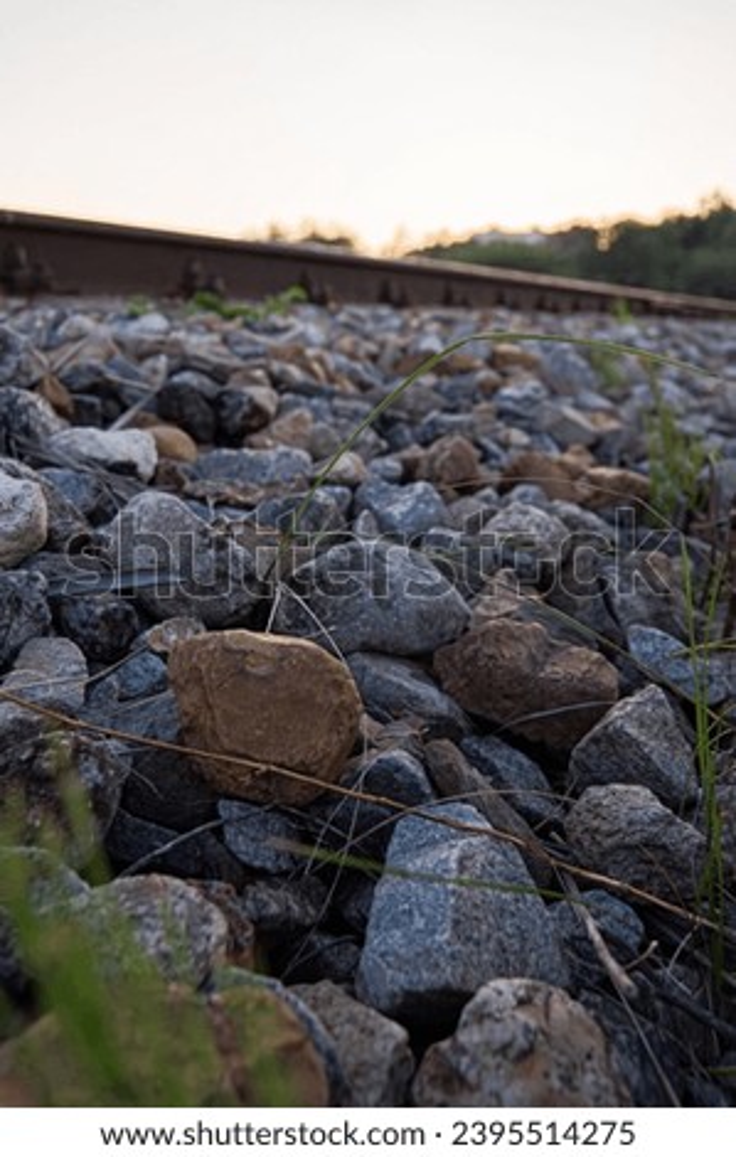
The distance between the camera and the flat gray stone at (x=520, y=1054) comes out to 44.1cm.
